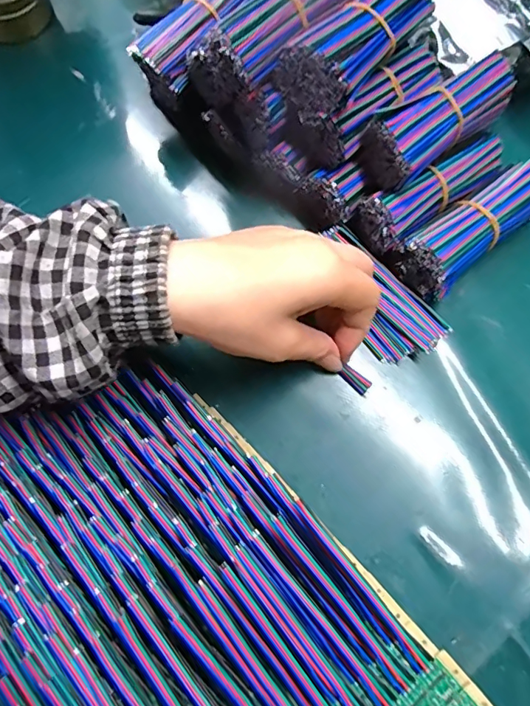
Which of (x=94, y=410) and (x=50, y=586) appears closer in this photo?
(x=50, y=586)

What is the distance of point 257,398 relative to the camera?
0.294 m

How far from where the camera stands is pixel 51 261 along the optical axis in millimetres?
214

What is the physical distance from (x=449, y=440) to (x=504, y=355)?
70mm

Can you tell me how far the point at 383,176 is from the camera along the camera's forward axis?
0.974 ft

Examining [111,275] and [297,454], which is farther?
[297,454]

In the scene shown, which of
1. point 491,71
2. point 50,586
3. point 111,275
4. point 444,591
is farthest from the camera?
point 491,71

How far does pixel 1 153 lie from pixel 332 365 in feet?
1.502

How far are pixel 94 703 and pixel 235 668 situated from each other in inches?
2.66

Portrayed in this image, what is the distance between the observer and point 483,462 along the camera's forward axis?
28.3cm

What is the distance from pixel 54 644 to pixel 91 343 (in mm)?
143

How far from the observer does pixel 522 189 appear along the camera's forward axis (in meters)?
0.303

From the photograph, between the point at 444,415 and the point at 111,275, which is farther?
the point at 444,415

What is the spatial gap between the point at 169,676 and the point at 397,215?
0.276m

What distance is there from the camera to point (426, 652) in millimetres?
224

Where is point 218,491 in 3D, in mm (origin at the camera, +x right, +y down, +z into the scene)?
(-23, 70, 239)

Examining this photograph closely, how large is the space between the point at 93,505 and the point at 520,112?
1.279 feet

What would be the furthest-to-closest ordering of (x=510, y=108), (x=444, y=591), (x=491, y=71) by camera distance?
(x=510, y=108) > (x=491, y=71) > (x=444, y=591)

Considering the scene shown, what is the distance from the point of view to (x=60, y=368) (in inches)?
8.18

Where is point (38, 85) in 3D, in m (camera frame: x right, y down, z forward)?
(-0.219, -0.258, 0.454)

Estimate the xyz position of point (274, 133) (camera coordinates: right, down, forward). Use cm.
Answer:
(0.6, -13.8, 30.0)

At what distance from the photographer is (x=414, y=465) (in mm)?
280

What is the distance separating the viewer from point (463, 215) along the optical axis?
0.984 feet
